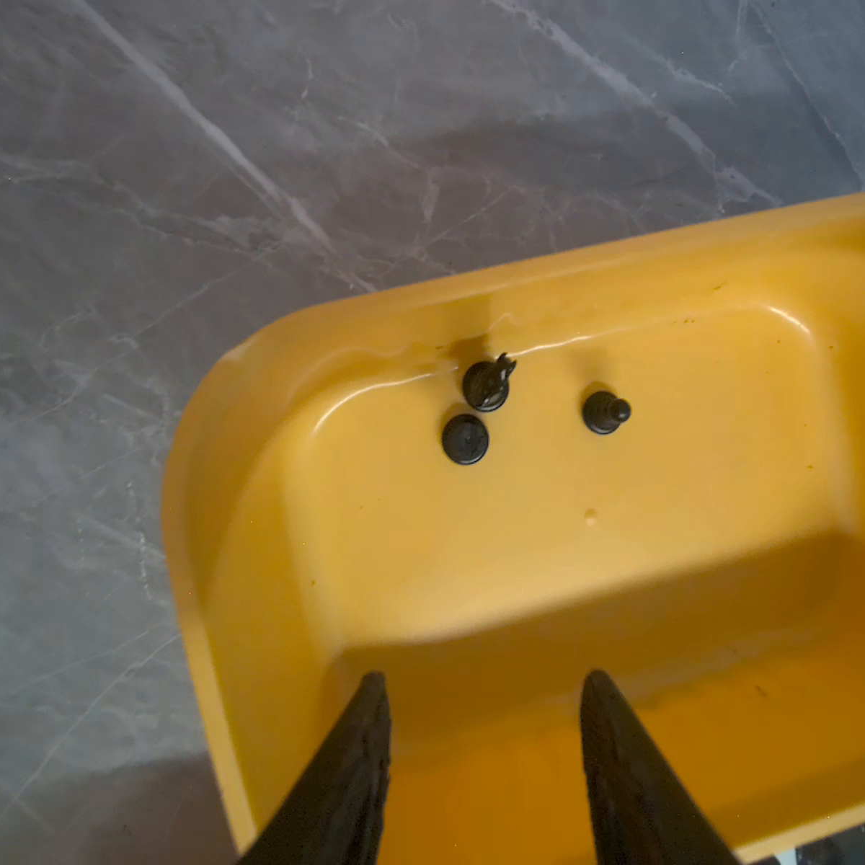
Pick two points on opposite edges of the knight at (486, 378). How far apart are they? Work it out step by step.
Physical size ≈ 1.8 cm
Edges: (479, 410), (491, 359)
Apparent size = √((491 - 479)² + (410 - 359)²) = 52 px
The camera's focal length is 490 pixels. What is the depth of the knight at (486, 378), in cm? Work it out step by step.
Depth = focal length · physical size / apparent size = 490 · 1.8 / 52 = 17.0 cm
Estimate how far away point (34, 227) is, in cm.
17.2
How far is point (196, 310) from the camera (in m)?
0.18
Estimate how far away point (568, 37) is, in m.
0.19
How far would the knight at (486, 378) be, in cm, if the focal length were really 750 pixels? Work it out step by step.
Depth = focal length · physical size / apparent size = 750 · 1.8 / 52 = 26.0 cm
